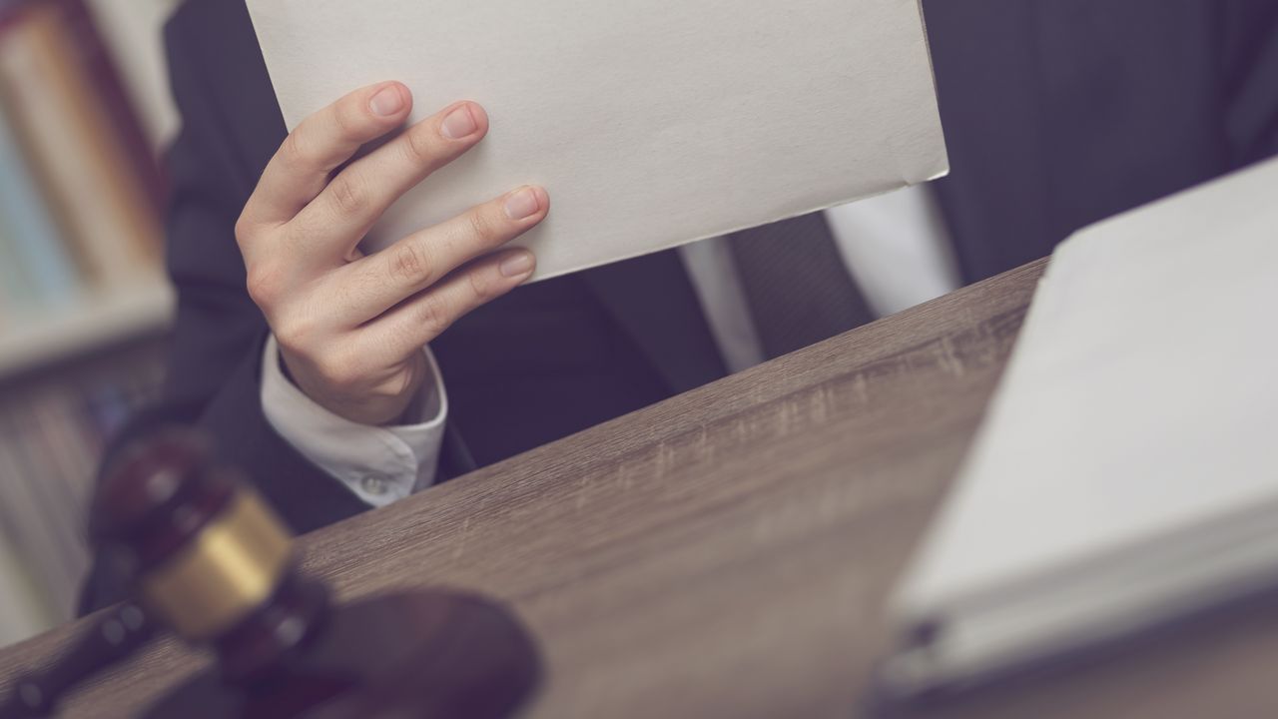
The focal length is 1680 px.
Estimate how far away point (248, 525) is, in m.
0.510
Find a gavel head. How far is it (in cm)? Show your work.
Pixel: (202, 551)
Endpoints: (120, 454), (287, 649)
Span in pixels = √((287 - 120)² + (649 - 454)²) = 257 px
True span ≈ 7.7 cm
Depth = focal length × true span / span in pixels = 1680 × 7.7 / 257 = 50.3 cm
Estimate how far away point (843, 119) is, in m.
0.729
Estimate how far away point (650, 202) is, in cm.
73.7
